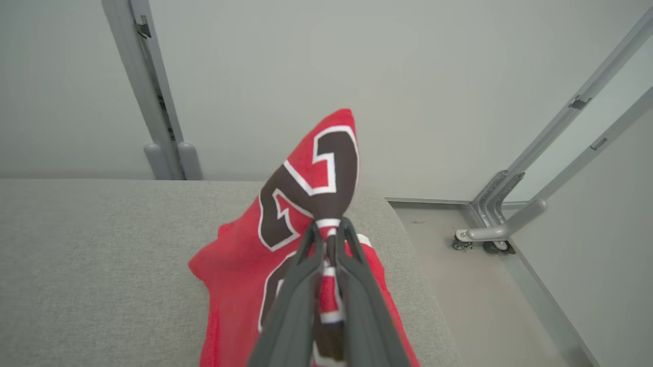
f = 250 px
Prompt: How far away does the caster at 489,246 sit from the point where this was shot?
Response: It's about 88.9 centimetres away.

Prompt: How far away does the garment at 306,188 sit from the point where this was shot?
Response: It's about 10.5 centimetres away.

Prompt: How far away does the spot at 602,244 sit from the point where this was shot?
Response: It's about 57.6 centimetres away.

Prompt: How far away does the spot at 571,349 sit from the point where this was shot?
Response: It's about 69.2 centimetres away.

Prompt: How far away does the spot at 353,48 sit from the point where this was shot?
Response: It's about 48.6 centimetres away.

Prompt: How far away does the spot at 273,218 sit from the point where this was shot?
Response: It's about 13.1 centimetres away.

